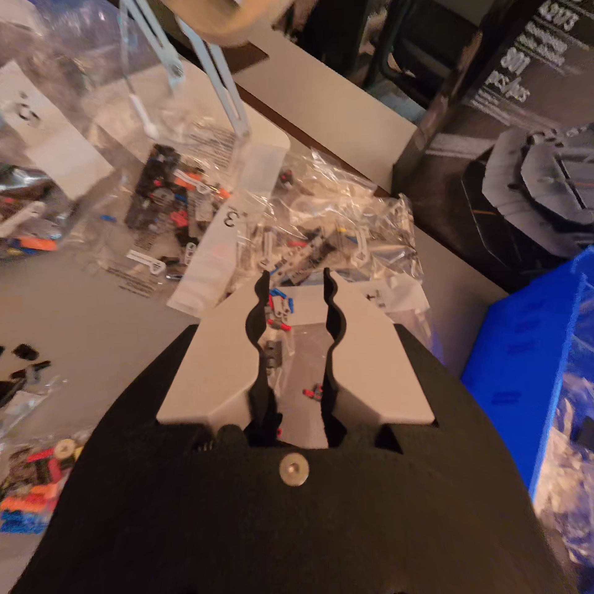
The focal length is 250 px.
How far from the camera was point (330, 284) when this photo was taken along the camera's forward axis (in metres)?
0.12

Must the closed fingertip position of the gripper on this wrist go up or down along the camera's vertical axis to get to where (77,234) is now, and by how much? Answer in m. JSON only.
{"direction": "up", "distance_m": 0.045}

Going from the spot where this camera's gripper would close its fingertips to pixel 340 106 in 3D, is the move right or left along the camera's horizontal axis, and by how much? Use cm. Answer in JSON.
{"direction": "right", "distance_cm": 6.7}

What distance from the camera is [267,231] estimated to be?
0.862ft

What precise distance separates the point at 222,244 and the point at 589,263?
0.32 metres

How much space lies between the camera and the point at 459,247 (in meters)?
0.31

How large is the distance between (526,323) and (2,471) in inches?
16.27

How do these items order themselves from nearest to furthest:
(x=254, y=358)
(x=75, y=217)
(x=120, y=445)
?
(x=120, y=445), (x=254, y=358), (x=75, y=217)

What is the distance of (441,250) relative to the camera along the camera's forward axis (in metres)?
0.31

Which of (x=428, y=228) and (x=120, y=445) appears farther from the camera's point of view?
(x=428, y=228)

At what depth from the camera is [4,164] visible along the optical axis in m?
0.20

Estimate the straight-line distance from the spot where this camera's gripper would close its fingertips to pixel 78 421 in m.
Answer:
0.20

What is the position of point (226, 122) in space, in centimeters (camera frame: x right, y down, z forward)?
(-9.3, -23.0, 32.8)

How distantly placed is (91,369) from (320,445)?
20.1 centimetres

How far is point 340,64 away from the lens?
1.65m

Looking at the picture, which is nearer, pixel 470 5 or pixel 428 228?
pixel 428 228

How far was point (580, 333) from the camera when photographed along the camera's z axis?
24.3 cm

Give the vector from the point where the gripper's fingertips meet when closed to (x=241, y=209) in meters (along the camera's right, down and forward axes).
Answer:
(-0.061, -0.079, 0.116)

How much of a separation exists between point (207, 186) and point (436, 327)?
0.29 m

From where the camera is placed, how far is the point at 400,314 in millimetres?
229

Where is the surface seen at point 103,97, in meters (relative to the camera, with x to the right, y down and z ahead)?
(-0.242, -0.250, 0.312)

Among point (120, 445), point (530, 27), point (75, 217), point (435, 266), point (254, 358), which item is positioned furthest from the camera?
point (435, 266)

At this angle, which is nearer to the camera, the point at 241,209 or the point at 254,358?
the point at 254,358

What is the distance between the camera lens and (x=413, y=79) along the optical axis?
96.6 centimetres

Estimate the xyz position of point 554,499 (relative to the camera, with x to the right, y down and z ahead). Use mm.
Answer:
(213, 167, 205)

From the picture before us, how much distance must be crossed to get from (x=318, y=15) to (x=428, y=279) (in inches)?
80.26

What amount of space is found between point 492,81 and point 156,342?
1.142 feet
